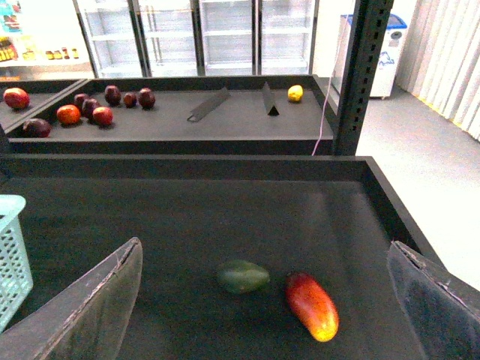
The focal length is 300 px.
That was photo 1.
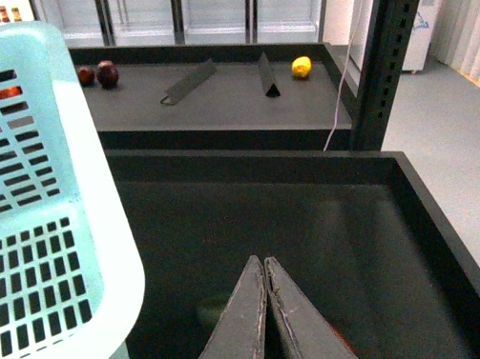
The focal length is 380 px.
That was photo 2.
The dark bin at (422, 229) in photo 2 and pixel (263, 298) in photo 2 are 648 mm apart.
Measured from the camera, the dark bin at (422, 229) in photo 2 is 650 mm away.
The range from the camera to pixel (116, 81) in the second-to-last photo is 1540 mm.
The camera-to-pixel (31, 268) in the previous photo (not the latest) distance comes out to 590 mm.
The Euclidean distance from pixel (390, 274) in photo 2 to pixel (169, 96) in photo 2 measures 850 mm.
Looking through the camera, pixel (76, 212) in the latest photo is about 392 mm away.
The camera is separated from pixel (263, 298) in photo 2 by 81 mm.
